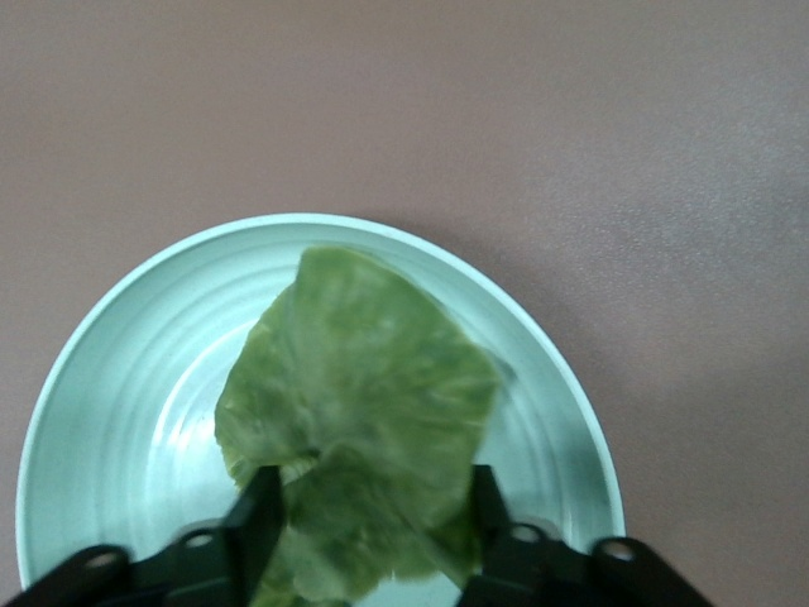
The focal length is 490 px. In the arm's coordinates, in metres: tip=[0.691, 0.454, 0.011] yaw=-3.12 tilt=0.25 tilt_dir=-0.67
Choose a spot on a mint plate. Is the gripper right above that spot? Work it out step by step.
Mint plate: pixel (113, 392)
Spot straight below the gripper: (375, 483)
Error right in the image: about -0.095 m
Error up in the image: about 0.029 m
Image right, in the arm's axes = (cos(yaw), sin(yaw)) = (cos(-3.12), sin(-3.12)) = (-1.000, -0.022)
Image up, in the arm's axes = (-sin(yaw), cos(yaw)) = (0.022, -1.000)
Move = error right * image right + error up * image up = -0.095 * (-1.000, -0.022) + 0.029 * (0.022, -1.000) = (0.096, -0.027) m
New position = tip + move = (0.691, 0.454) + (0.096, -0.027) = (0.787, 0.427) m
Distance to move = sqrt(0.096^2 + (-0.027)^2) = 0.100 m
Lined up (within 0.02 m)? 0.100 >= 0.02, so no
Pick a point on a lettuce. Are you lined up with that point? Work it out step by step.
Lettuce: pixel (359, 419)
Spot straight below the gripper: (375, 483)
Error right in the image: about 0.000 m
Error up in the image: about 0.024 m
Image right, in the arm's axes = (cos(yaw), sin(yaw)) = (cos(-3.12), sin(-3.12)) = (-1.000, -0.022)
Image up, in the arm's axes = (-sin(yaw), cos(yaw)) = (0.022, -1.000)
Move = error right * image right + error up * image up = 0.000 * (-1.000, -0.022) + 0.024 * (0.022, -1.000) = (0.001, -0.024) m
New position = tip + move = (0.691, 0.454) + (0.001, -0.024) = (0.692, 0.430) m
Distance to move = sqrt(0.001^2 + (-0.024)^2) = 0.024 m
Lined up (within 0.02 m)? 0.024 >= 0.02, so no
